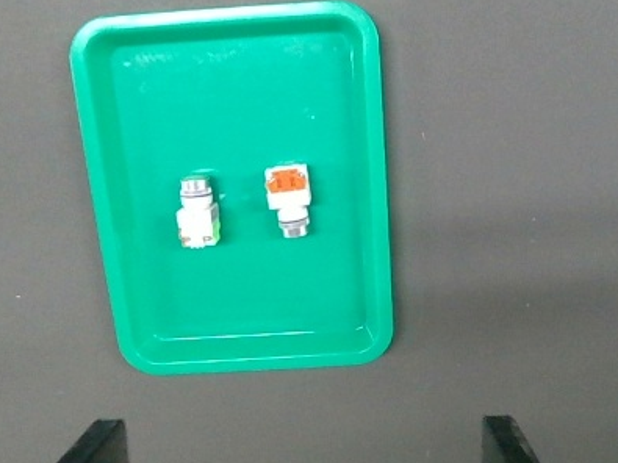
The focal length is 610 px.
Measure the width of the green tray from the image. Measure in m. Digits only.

0.266

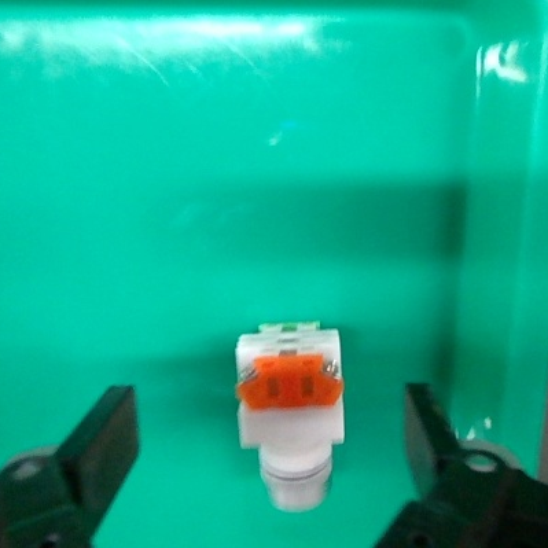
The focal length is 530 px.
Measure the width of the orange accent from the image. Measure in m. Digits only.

0.018

